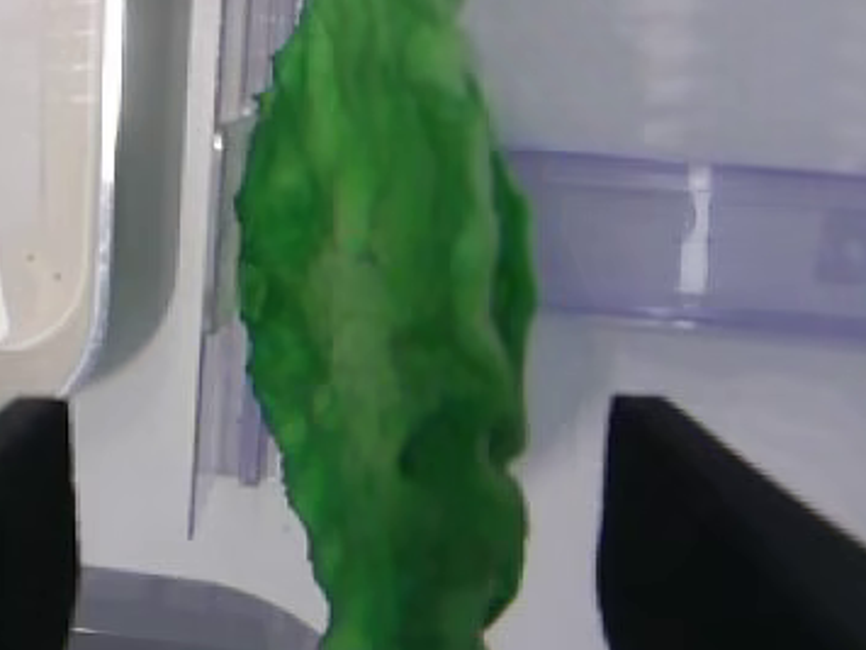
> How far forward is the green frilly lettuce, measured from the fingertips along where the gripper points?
1.7 inches
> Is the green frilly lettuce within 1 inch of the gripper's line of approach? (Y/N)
Y
